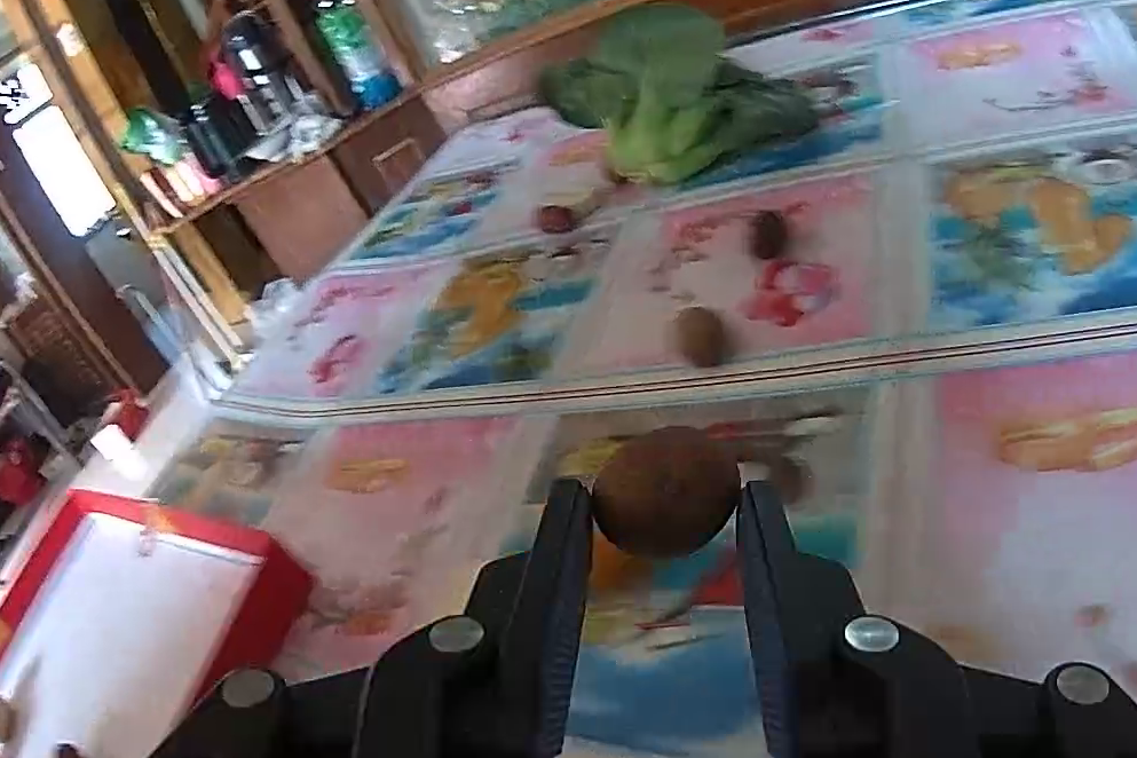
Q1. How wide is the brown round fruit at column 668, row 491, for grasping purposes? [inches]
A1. Looks like 1.0in.

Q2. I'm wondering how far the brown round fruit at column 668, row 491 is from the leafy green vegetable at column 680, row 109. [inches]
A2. Straight line: 11.9in.

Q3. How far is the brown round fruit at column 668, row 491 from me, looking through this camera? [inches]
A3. I'd estimate 4.6in.

